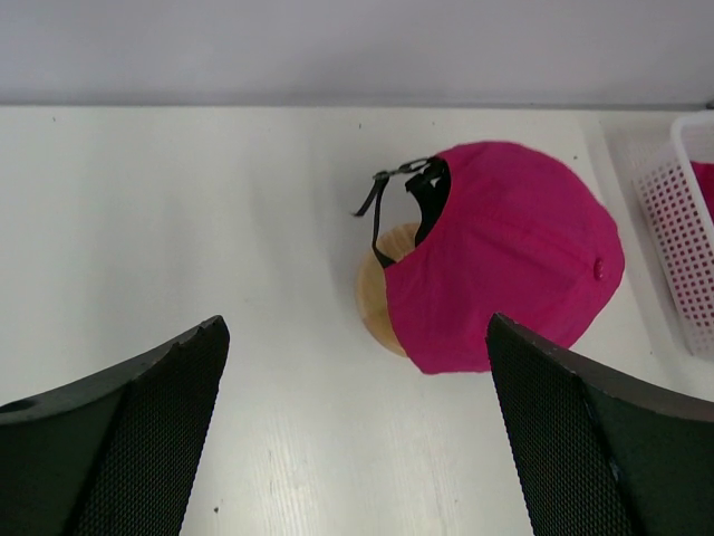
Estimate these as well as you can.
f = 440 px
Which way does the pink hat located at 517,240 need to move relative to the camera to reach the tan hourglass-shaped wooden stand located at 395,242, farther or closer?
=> farther
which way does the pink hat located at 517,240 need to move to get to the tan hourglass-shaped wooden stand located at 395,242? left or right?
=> left
